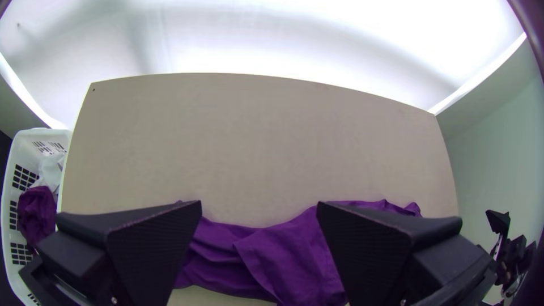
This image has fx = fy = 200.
**Question:** how far away is the t-shirt near (x=289, y=255) from the camera in this shot
[centimetres]
**Answer:** 26.4 centimeters.

**Question:** What's the distance from my viewpoint to the point at (x=368, y=54), in centimetres?
**Answer:** 44.2 centimeters.

**Question:** Give the 3D distance separating the t-shirt near (x=289, y=255) and the point at (x=360, y=247). [centimetres]
**Answer:** 22.8 centimeters.

**Question:** Could you check which is nearer to the camera, the point at (x=360, y=247) or the point at (x=224, y=242)?
**Answer:** The point at (x=360, y=247).

**Question:** please estimate depth for the point at (x=215, y=158)
[centimetres]
**Answer:** 33.9 centimeters.

**Question:** How far back is the point at (x=301, y=30) relative to the point at (x=319, y=240), as seen by the camera, in centimetres?
**Answer:** 8.3 centimeters.

